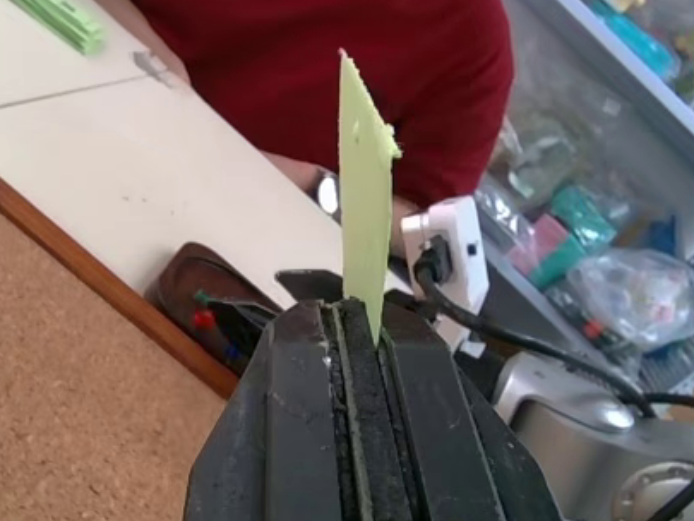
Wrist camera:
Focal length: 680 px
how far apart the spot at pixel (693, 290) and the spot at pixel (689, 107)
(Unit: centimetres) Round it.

They're about 37cm apart.

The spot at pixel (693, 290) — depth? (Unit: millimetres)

I'd say 1353mm.

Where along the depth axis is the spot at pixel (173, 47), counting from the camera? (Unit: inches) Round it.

That's 29in.

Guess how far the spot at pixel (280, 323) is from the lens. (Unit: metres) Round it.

About 0.08m from the camera.

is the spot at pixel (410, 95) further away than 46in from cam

nope

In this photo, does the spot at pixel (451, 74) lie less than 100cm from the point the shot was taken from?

yep

